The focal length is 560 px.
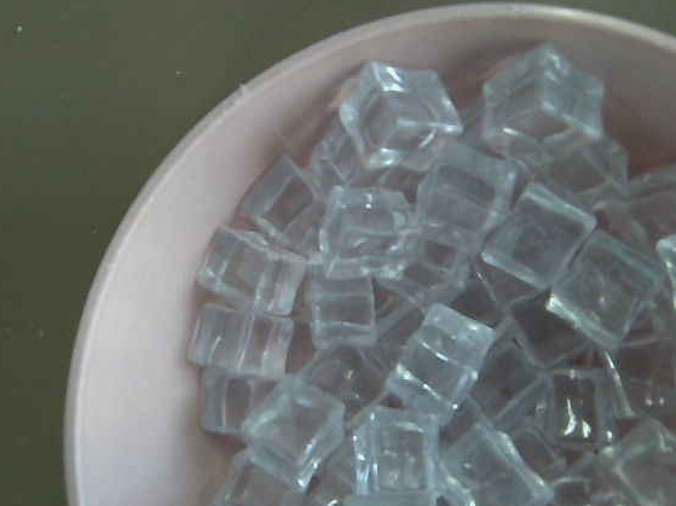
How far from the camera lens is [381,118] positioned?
151 mm

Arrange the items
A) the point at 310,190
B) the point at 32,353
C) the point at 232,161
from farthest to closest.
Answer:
1. the point at 32,353
2. the point at 310,190
3. the point at 232,161

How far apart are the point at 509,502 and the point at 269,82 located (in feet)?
0.435

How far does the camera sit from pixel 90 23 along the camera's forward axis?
0.241 m

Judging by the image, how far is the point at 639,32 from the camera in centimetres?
12.9

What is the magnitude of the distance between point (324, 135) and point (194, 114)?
10.2 centimetres

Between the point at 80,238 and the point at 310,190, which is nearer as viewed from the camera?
the point at 310,190

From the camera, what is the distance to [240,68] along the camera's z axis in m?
0.237

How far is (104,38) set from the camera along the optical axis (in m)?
0.241

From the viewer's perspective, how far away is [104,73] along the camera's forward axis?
0.239 m

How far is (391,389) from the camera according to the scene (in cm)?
16.5

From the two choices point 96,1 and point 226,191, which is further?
point 96,1

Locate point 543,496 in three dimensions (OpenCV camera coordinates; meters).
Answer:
(0.059, 0.071, 0.163)

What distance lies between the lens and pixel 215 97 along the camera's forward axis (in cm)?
23.7

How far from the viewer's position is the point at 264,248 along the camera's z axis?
0.169 metres

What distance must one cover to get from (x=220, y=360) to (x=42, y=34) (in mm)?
173

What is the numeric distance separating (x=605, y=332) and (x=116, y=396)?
0.436 ft

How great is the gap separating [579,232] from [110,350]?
0.417 ft

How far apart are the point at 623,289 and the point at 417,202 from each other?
0.062 meters

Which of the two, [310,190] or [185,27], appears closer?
[310,190]

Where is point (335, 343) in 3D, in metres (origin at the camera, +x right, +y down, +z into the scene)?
(-0.001, 0.028, 0.171)

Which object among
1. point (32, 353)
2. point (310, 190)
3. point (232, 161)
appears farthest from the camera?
point (32, 353)

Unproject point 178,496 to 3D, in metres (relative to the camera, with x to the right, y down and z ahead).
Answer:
(-0.046, 0.070, 0.159)
